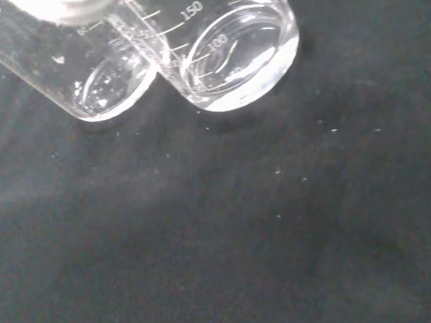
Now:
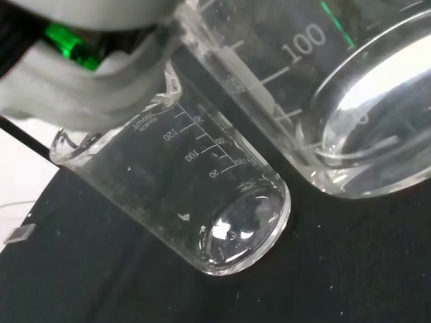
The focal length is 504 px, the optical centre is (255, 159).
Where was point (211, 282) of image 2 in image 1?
[91, 128]
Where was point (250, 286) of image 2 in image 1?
[128, 124]
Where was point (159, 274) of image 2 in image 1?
[38, 131]
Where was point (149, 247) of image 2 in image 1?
[23, 110]
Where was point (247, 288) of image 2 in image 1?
[126, 126]
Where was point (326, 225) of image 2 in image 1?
hidden
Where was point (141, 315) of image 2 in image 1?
[25, 166]
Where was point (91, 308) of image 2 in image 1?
out of view
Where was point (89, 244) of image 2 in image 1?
out of view
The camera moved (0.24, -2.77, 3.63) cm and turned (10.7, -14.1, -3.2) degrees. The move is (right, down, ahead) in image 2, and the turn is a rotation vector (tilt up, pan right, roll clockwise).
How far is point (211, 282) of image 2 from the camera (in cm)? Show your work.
Same point in image 1: (91, 128)
Lens distortion: small
Without the rotation = (91, 128) rotated by (-10.7, 14.1, 3.2) degrees = (220, 217)
Disparity in y = 217 - 282 = -65 px
Pixels from centre = 217 - 159 = 58 px
Depth = (focal length · move down - pixels from centre · move ahead) / disparity = (504 · (-2.77) - 58 · 3.63) / (-65) = (-1396.08 - 210.54) / (-65) = -1606.62 / (-65) = 24.7 cm
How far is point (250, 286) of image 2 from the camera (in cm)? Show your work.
Same point in image 1: (128, 124)
Lens distortion: small
Without the rotation = (128, 124) rotated by (-10.7, 14.1, 3.2) degrees = (254, 215)
Disparity in y = 215 - 286 = -71 px
Pixels from centre = 215 - 159 = 56 px
Depth = (focal length · move down - pixels from centre · move ahead) / disparity = (504 · (-2.77) - 56 · 3.63) / (-71) = (-1396.08 - 203.28) / (-71) = -1599.36 / (-71) = 22.5 cm
